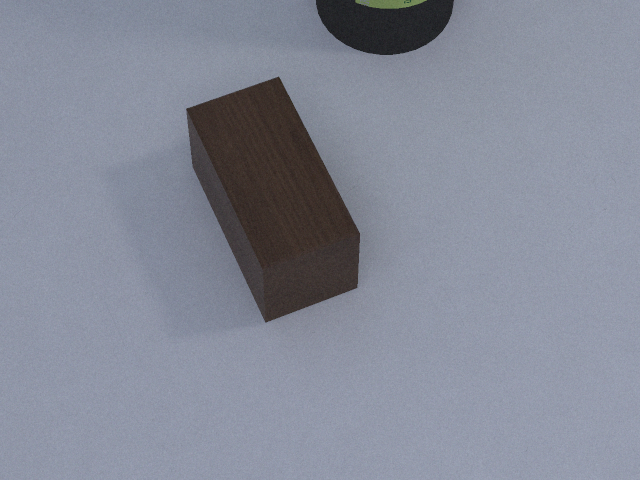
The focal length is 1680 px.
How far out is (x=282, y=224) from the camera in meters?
0.79

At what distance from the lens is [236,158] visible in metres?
0.81

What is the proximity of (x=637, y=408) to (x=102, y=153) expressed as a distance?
11.89 inches

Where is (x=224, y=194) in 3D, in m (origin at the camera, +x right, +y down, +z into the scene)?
(-0.046, -0.022, 0.803)

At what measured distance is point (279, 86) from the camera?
827mm

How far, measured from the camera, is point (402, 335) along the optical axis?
820 millimetres

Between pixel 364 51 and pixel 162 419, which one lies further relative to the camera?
pixel 364 51

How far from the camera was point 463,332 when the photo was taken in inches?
32.32

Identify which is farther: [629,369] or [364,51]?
[364,51]

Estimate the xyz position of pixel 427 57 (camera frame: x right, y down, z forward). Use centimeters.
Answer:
(5.8, -9.9, 90.5)

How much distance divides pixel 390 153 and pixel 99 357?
186 mm

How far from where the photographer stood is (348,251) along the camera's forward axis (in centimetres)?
79.6

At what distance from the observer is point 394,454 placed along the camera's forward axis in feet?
2.58

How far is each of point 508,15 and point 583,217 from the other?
0.437 ft

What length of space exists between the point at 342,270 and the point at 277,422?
0.08m

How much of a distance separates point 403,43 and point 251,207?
160mm

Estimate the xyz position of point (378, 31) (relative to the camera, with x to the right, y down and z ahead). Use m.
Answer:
(0.031, -0.111, 0.889)

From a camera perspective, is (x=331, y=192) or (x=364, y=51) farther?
(x=364, y=51)

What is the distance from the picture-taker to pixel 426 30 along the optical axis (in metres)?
0.90

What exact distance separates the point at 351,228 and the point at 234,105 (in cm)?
9.0

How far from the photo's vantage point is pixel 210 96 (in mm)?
892
